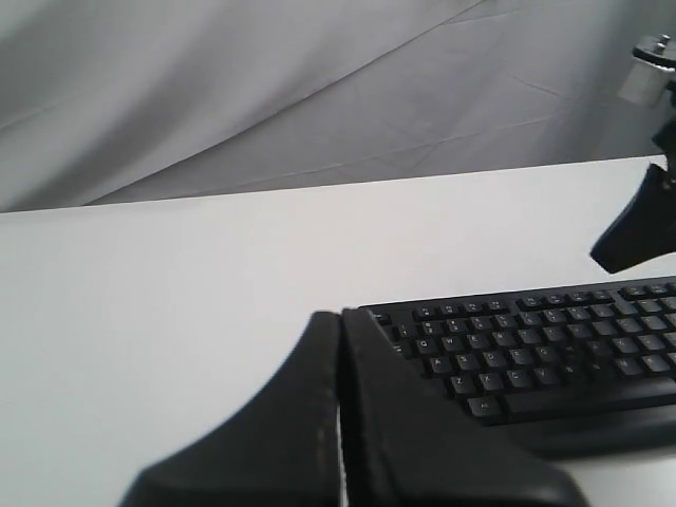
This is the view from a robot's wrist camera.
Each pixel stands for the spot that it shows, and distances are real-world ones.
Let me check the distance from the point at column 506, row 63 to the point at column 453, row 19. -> It comes to 14.5cm.
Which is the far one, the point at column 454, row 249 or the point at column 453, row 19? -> The point at column 453, row 19, by depth.
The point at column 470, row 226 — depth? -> 56.2cm.
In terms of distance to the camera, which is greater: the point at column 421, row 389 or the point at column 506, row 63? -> The point at column 506, row 63 lies farther out.
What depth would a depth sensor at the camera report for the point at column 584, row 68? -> Roughly 100.8cm from the viewpoint.
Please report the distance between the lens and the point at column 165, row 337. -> About 42.8cm from the camera.
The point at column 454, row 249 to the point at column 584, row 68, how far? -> About 68.5cm apart.
